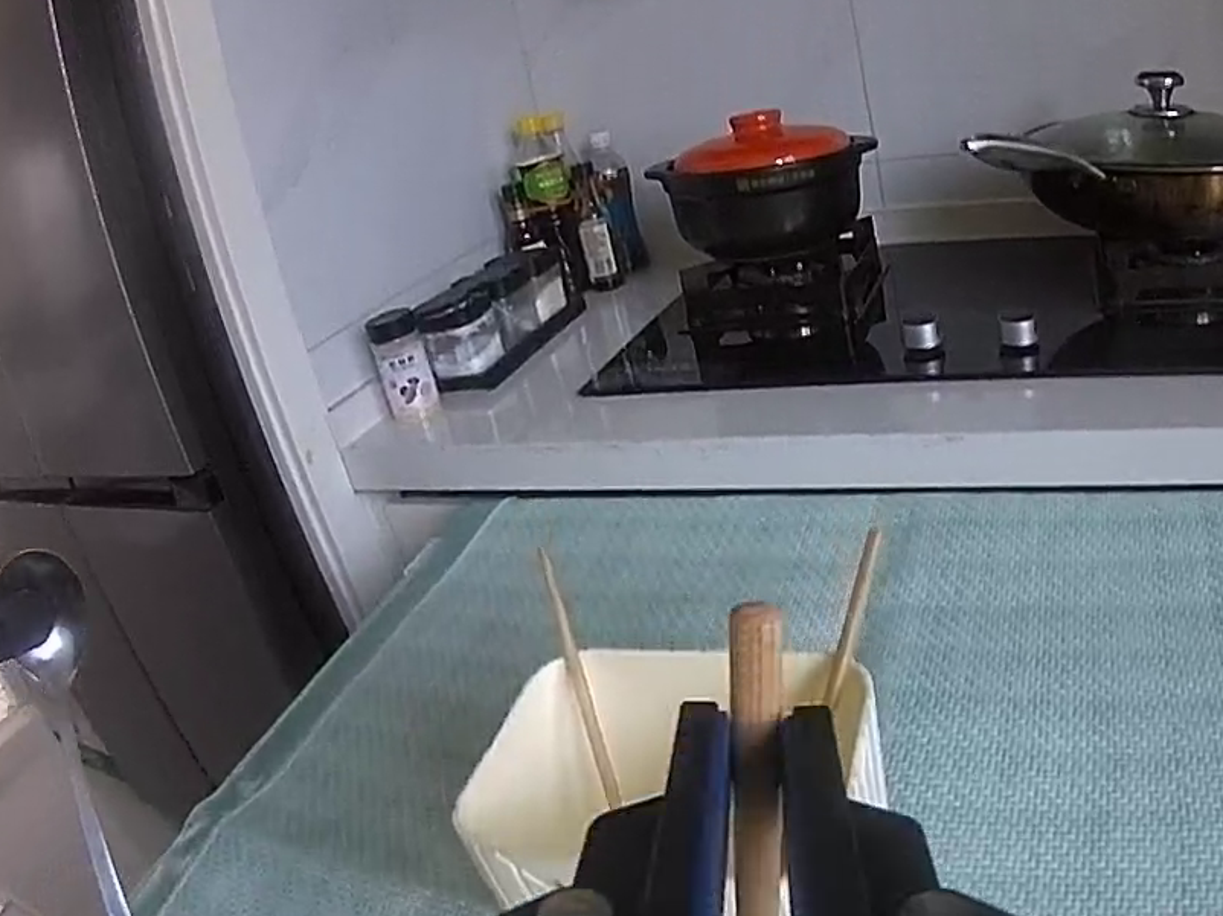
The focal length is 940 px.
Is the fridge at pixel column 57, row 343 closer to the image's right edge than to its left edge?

No.

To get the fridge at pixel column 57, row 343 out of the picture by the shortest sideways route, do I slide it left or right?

Left.

